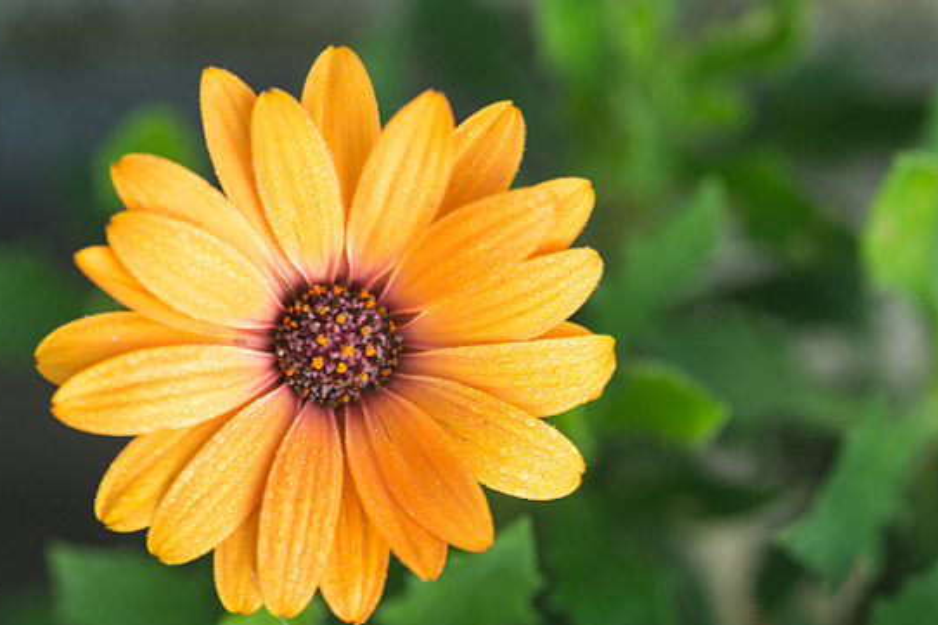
Distance of the orange petal at column 161, row 388 from the lens?
Answer:
15.0 centimeters
Distance of the flower disc florets at column 336, row 345 from the lens?
Answer:
17.0 centimeters
Distance of point column 578, row 198 from the lens?
Answer:
15.6 centimeters
